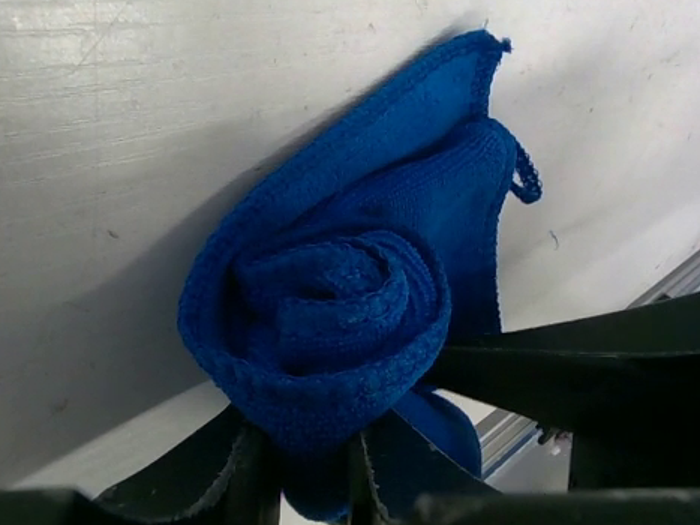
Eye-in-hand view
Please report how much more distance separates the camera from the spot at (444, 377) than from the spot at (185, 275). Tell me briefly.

Approximately 2.5 inches.

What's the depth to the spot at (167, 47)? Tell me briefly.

Somewhere near 3.7 inches.

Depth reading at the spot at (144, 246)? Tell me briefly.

4.4 inches from the camera.

